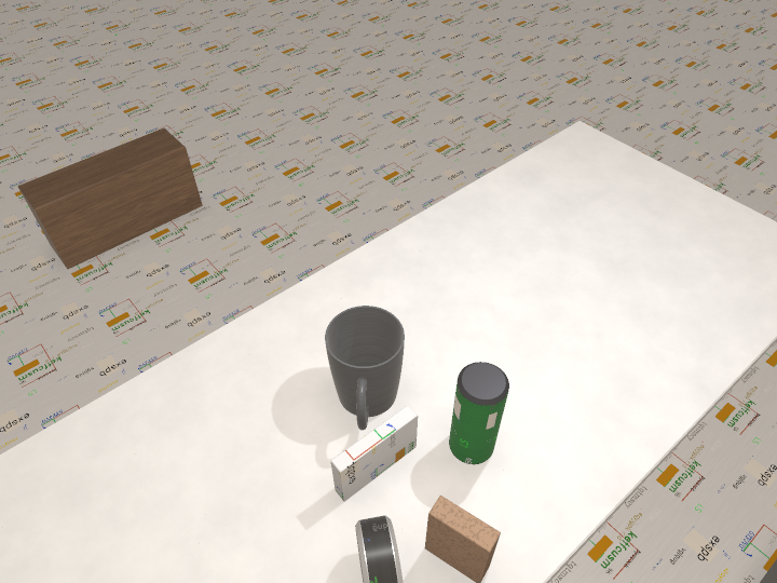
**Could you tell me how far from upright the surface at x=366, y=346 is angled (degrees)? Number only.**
5

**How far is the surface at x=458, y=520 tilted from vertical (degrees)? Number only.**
90

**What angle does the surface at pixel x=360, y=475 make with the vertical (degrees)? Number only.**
0

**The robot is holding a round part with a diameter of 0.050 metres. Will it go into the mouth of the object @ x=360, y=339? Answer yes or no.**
yes

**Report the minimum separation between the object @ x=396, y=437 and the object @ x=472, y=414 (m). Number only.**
0.039

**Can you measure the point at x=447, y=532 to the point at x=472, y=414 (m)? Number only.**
0.117

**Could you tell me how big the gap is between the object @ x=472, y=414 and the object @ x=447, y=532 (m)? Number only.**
0.086

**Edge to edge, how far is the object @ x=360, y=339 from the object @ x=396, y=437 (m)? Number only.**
0.018

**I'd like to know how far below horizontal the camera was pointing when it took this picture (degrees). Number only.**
47

